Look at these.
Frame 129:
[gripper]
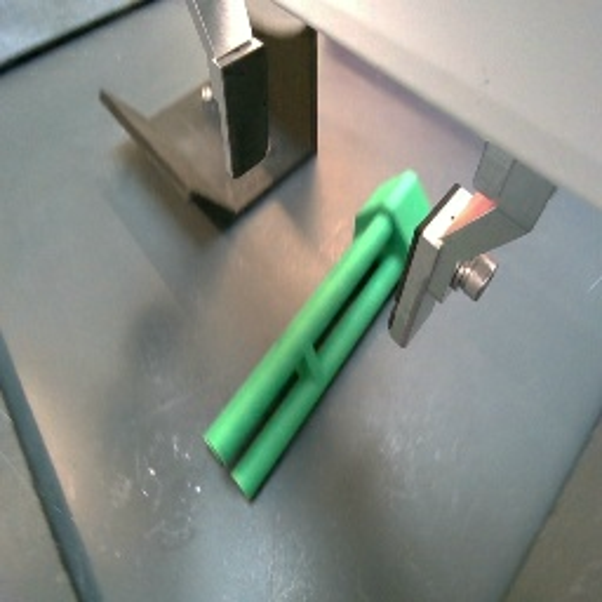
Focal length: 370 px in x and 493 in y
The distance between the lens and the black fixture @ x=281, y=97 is 27.0 cm.
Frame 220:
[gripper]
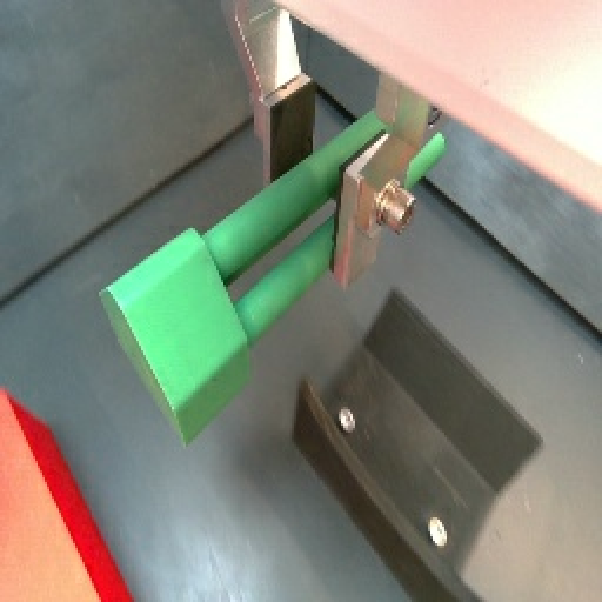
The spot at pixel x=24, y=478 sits 19.1 cm from the camera.
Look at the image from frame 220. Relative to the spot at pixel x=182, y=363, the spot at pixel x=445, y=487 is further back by 14.0 cm.
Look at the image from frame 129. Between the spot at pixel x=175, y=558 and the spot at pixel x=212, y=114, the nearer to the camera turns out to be the spot at pixel x=175, y=558.
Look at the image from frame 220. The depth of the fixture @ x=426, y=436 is 25.7 cm.
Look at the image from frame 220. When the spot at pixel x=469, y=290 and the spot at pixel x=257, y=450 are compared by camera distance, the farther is the spot at pixel x=469, y=290.
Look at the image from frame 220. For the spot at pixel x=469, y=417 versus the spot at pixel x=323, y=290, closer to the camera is the spot at pixel x=469, y=417.
